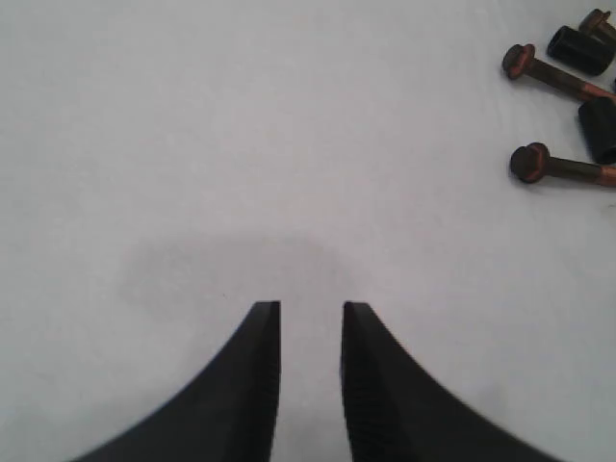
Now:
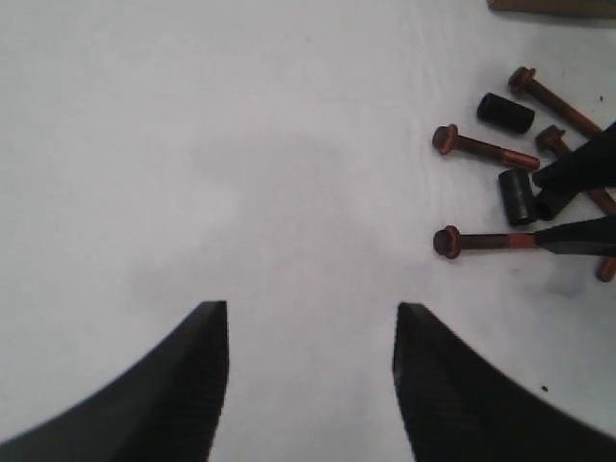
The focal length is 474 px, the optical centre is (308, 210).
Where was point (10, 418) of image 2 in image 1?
out of view
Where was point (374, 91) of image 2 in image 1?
[434, 15]
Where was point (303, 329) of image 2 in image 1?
[352, 233]
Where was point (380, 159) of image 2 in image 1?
[442, 76]
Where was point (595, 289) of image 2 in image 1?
out of view
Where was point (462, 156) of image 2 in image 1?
[535, 85]
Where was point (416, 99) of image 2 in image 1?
[480, 28]
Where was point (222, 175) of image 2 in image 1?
[261, 64]
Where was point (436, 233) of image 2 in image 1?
[515, 152]
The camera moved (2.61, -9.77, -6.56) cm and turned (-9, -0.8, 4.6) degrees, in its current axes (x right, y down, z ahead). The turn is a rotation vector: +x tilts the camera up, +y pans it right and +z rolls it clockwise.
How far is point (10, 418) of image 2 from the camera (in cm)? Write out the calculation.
Same point in image 1: out of view, so can't triangulate
Estimated depth ~ 24.6 cm
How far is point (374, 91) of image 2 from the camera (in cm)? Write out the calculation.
Same point in image 1: (434, 15)
Lens distortion: small
Corrected for the turn = (434, 15) rotated by (9, 0.8, -4.6) degrees = (432, -91)
Shift in y = -91 - 91 = -182 px
Pixels from centre = -91 - 210 = -301 px
Depth = (focal length * move down - pixels from centre * move ahead) / shift = (474 * (-9.77) - (-301) * (-6.56)) / (-182) = (-4630.98 - 1974.56) / (-182) = -6605.54 / (-182) = 36.3 cm
